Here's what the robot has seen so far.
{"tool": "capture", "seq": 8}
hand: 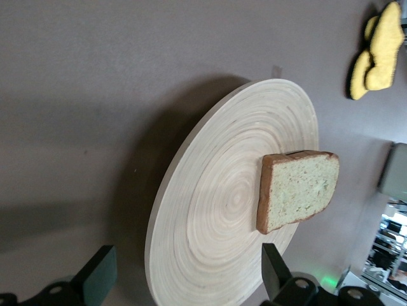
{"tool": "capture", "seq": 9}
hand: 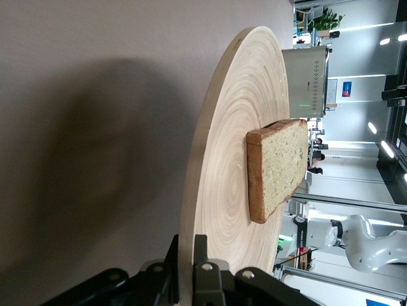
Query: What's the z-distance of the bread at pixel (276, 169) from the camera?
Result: It's 30.2 centimeters away.
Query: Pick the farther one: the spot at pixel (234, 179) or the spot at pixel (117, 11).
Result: It's the spot at pixel (234, 179).
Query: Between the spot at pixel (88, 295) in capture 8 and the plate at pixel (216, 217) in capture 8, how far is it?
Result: roughly 19.2 centimeters
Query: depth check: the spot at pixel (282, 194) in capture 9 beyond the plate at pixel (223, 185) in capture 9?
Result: Yes
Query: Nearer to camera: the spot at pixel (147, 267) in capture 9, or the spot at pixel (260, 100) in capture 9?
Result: The spot at pixel (147, 267) in capture 9 is closer.
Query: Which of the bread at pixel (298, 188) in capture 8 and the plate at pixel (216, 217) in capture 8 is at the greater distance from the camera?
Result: The bread is further.
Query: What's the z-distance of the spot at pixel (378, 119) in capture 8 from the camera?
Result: It's roughly 79.0 centimeters from the lens.
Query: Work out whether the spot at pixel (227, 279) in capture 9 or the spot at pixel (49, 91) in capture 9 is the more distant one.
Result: The farther one is the spot at pixel (49, 91) in capture 9.
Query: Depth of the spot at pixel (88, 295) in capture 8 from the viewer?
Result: Roughly 11.7 centimeters from the viewpoint.
